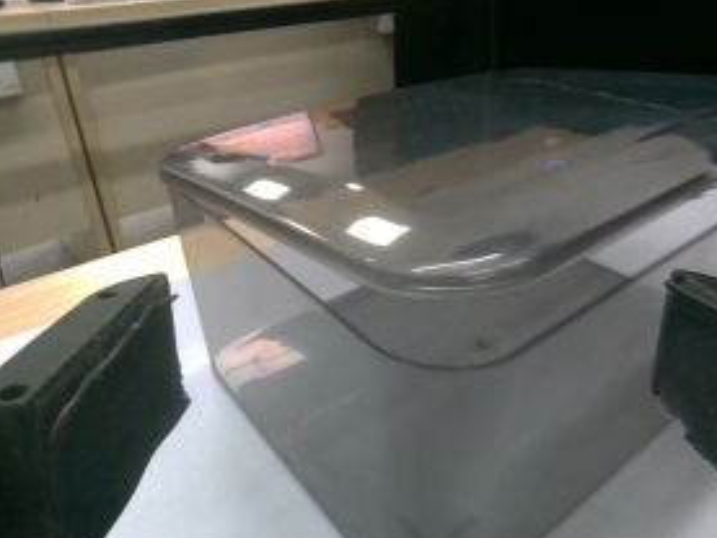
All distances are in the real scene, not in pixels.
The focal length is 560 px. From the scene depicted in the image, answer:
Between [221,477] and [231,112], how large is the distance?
140.5 cm

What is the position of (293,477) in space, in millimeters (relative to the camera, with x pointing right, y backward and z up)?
(-25, -213, -79)

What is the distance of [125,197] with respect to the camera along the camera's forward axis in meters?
1.42

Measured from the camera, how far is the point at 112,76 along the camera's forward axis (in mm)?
1284

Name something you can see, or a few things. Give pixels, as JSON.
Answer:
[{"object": "lid", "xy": [430, 174]}]

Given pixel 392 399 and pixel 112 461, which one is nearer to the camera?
pixel 112 461

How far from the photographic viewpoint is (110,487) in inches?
2.89

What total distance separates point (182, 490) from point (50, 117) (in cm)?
125.5

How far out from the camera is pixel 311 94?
63.52 inches

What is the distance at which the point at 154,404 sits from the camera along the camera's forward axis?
0.282 ft

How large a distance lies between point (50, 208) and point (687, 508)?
4.599 ft

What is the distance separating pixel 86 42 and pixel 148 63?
1.435 feet

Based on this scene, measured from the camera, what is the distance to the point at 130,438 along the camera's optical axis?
7.9 cm

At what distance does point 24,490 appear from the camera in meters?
0.06

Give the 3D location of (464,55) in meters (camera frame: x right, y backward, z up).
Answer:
(0.258, -1.365, 0.522)

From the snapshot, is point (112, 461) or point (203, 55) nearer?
point (112, 461)

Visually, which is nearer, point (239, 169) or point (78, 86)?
point (239, 169)

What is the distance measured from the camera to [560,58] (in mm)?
1277
